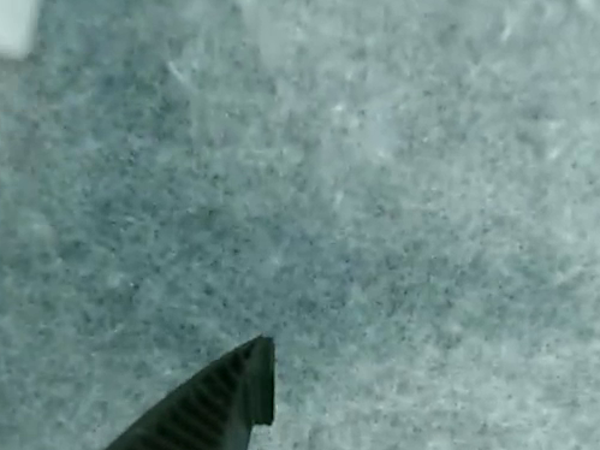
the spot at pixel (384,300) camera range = 14 cm.
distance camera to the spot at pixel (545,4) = 15 cm.
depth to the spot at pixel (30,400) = 14 cm.
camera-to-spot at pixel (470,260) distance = 14 cm.
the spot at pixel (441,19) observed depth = 15 cm.
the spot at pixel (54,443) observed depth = 14 cm.
